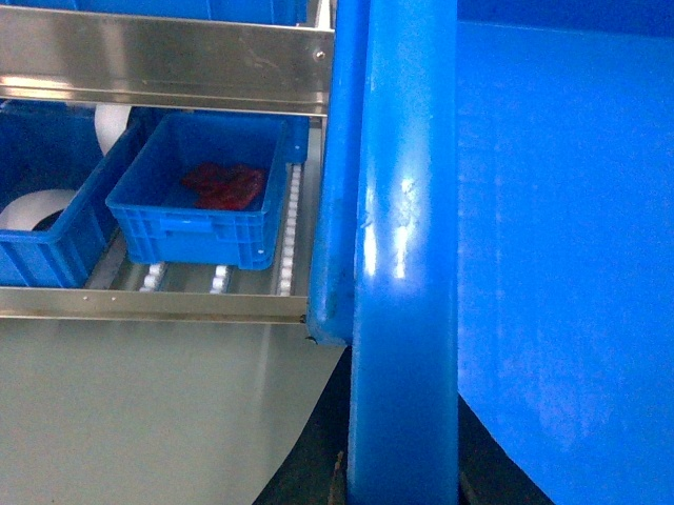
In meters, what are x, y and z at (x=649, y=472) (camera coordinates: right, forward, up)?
(0.151, 0.211, -0.105)

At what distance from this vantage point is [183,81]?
0.478 meters

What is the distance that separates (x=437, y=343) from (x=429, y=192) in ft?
0.079

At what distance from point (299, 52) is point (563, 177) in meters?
0.327

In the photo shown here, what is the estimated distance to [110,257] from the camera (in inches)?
36.93

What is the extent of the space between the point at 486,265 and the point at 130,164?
1047 millimetres

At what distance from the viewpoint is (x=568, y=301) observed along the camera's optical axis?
23.2 centimetres

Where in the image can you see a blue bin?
(42,225)

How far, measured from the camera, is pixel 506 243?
0.774 ft

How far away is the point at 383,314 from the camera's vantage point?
0.065 meters

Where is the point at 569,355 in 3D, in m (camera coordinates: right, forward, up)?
(0.119, 0.226, -0.050)

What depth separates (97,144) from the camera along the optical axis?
43.80 inches

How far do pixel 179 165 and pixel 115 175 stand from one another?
21.6cm

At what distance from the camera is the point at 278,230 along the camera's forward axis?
101.6cm

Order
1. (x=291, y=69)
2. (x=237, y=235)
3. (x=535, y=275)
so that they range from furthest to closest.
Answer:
(x=237, y=235) → (x=291, y=69) → (x=535, y=275)

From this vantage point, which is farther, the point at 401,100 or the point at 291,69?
the point at 291,69

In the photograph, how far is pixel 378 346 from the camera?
0.211 ft

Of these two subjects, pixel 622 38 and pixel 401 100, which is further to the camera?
pixel 622 38
